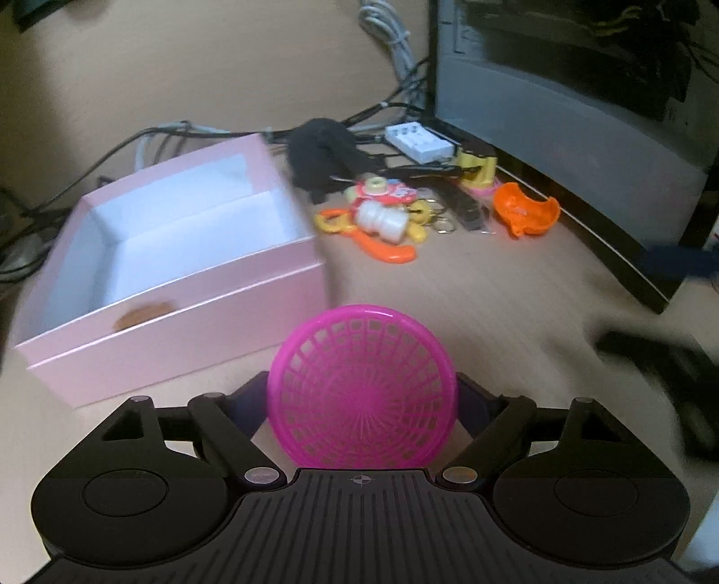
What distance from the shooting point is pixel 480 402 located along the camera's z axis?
0.364 ft

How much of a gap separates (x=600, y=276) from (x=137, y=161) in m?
0.447

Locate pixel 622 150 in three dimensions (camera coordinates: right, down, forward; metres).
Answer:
(0.204, -0.113, 0.182)

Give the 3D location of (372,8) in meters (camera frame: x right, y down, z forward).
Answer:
(0.016, -0.349, 0.299)

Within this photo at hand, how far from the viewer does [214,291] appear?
0.525ft

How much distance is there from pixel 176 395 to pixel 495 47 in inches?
18.67

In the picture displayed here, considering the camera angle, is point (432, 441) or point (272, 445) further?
point (272, 445)

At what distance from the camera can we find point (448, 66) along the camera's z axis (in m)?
0.319

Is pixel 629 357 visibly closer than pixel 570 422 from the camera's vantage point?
No

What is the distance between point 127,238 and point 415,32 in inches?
17.22

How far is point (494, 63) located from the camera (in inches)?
12.36

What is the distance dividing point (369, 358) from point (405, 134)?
0.342 metres

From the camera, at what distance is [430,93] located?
1.204 ft

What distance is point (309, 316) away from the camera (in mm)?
198

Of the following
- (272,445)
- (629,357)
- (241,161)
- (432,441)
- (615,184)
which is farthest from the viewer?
(241,161)

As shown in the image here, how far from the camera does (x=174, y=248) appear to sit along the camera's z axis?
0.269 metres

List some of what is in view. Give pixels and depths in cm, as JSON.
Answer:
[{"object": "pink box", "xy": [188, 324], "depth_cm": 16.2}, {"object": "white spool", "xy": [382, 220], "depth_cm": 24.6}, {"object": "white charger", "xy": [420, 141], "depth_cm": 37.0}, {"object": "magenta plastic strainer", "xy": [361, 386], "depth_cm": 13.0}, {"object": "monitor", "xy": [574, 90], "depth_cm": 22.4}]

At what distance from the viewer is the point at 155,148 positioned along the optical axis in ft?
1.070
